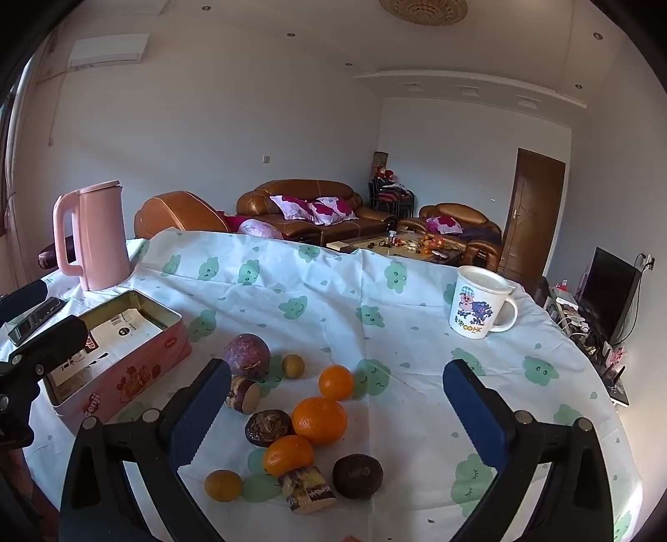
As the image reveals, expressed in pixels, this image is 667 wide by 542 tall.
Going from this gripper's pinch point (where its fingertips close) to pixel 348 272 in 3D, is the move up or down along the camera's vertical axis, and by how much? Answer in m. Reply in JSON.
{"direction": "up", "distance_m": 0.063}

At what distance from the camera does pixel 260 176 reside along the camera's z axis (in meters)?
2.725

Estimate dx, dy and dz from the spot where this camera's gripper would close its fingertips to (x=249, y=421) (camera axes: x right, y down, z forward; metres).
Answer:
(-0.076, 0.078, 0.059)

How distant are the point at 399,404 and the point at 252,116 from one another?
10.078ft

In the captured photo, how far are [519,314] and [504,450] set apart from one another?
1.366ft

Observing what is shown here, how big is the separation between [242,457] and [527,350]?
1.278ft

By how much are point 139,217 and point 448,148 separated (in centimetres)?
438.3

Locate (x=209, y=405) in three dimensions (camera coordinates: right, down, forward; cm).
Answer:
(-4.9, 4.5, 8.2)

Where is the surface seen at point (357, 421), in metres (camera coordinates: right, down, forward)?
(0.020, 0.126, 0.217)

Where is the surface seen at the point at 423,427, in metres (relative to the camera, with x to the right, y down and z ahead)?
(0.085, 0.137, 0.213)

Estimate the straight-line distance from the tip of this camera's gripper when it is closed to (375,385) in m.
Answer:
0.153

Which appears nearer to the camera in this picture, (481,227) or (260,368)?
(260,368)

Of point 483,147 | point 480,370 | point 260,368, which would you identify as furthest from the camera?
point 483,147

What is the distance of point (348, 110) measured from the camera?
3.381m

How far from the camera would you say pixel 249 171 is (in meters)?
2.593

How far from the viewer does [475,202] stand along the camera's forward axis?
3.578 metres

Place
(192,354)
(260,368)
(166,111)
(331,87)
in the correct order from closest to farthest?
(260,368)
(192,354)
(166,111)
(331,87)

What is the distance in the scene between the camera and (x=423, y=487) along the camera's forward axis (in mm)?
152

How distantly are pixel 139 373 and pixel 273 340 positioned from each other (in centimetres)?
17.6

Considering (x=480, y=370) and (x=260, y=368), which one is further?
(x=480, y=370)

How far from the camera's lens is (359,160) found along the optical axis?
401.7 centimetres

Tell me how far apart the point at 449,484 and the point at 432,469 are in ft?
0.072

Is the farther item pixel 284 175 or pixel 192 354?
pixel 284 175

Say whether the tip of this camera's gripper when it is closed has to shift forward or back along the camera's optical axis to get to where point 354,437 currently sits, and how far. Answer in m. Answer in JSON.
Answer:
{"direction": "forward", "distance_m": 0.071}

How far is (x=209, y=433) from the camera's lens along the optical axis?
18.1 centimetres

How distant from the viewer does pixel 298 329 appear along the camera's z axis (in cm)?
34.9

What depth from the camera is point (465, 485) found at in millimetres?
149
